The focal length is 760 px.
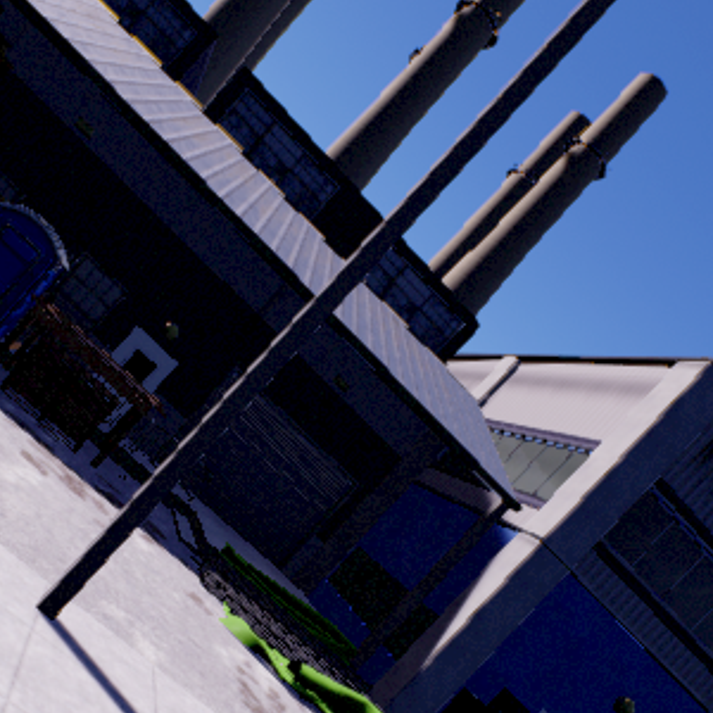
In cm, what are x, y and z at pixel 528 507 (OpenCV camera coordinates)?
(390, 355, 1773)

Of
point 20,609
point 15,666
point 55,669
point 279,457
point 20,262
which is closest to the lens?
point 15,666

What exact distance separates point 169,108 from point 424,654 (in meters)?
13.2

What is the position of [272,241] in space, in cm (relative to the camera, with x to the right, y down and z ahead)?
(-182, -225, 1643)

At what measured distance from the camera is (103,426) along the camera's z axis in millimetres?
18511

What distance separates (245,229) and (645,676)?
13.0 meters

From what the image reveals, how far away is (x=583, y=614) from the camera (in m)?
16.5

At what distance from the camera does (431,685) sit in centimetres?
1526

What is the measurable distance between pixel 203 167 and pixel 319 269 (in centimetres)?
364

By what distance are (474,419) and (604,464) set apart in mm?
4756

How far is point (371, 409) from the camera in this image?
74.5 feet

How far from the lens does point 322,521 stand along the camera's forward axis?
73.1 ft

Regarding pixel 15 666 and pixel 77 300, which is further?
pixel 77 300

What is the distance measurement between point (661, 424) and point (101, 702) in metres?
14.0

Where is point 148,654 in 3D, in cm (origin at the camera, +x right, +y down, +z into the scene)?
(-221, 316, 748)

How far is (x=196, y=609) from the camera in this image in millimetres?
11012

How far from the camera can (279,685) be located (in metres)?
10.9

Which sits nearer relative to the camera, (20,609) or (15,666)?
(15,666)

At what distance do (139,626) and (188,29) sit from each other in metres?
20.6

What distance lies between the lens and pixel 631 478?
1644cm

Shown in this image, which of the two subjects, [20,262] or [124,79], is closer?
[20,262]

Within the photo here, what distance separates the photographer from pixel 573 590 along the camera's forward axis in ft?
53.7

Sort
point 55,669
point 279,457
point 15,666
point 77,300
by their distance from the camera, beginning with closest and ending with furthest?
point 15,666 → point 55,669 → point 77,300 → point 279,457
